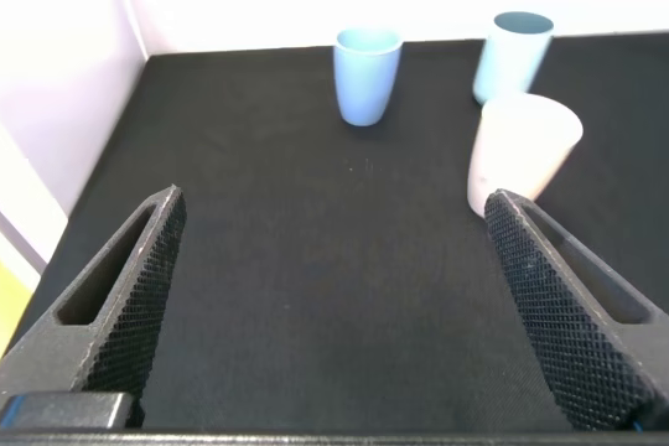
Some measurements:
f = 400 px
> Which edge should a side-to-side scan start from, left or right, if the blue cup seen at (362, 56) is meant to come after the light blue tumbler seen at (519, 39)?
Right
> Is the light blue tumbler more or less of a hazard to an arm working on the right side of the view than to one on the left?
More
